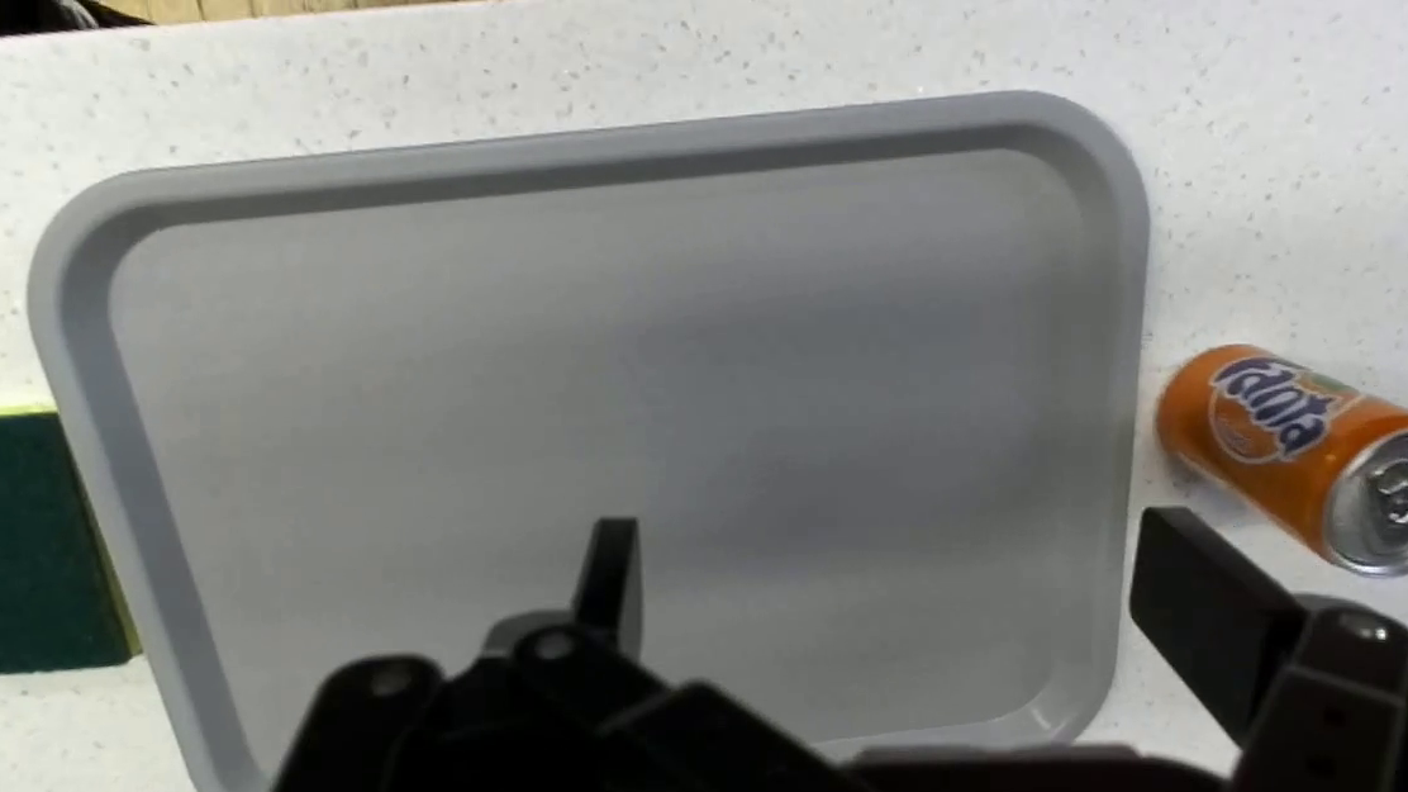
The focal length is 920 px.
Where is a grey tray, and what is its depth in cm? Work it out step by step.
Location: (605, 379)
Endpoints: (93, 511), (1136, 415)
Span in pixels = sqrt((1136 - 93)^2 + (511 - 415)^2) = 1047 px
Actual span ≈ 41.4 cm
Depth = focal length * actual span / span in pixels = 920 * 41.4 / 1047 = 36.4 cm
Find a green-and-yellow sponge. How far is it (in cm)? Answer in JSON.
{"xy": [5, 545], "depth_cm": 35.9}
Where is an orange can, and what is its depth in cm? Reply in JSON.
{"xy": [1275, 436], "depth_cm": 32.7}
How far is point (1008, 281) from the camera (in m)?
0.370
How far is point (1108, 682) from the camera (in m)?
0.425
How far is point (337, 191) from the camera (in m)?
0.332
